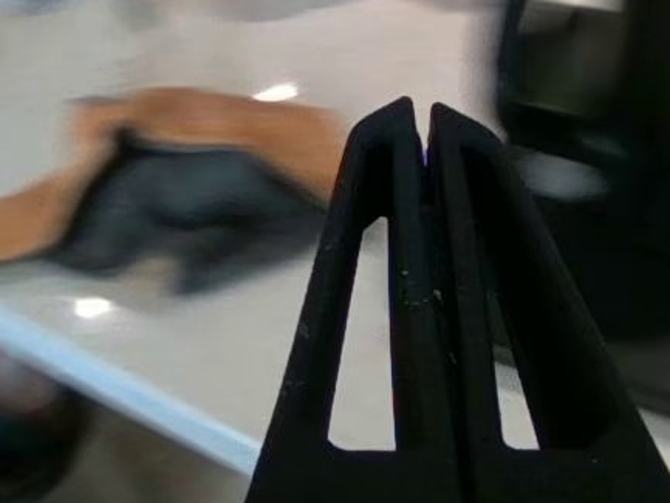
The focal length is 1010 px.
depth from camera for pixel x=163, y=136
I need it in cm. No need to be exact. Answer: It's roughly 50 cm from the lens.
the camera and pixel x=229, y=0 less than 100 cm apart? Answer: Yes.
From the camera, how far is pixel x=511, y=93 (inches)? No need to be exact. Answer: Pixel x=511, y=93 sits about 17 in away.
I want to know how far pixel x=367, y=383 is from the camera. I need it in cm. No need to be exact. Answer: Maybe 46 cm.
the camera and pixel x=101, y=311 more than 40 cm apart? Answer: Yes.
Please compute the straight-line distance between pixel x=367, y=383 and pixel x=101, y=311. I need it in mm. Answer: Around 138 mm, point to point.
